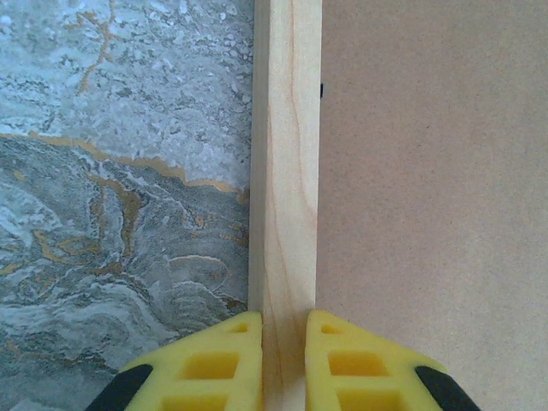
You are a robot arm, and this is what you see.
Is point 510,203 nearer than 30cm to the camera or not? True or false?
True
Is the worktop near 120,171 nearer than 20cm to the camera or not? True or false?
True
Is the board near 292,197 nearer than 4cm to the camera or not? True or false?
False
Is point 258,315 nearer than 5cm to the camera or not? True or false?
False
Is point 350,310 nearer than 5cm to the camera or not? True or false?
False
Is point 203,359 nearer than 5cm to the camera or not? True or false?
False
